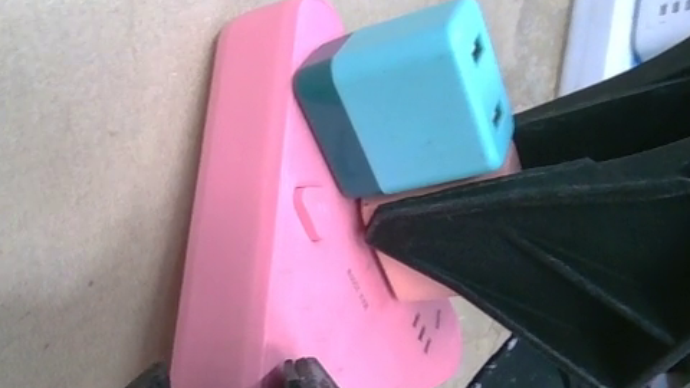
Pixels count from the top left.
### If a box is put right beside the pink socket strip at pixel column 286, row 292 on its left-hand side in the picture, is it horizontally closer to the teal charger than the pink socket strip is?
no

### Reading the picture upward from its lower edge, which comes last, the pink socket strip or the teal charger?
the teal charger

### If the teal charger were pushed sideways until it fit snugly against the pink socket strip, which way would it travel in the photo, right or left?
left

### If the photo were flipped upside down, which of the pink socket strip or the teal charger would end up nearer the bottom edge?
the teal charger

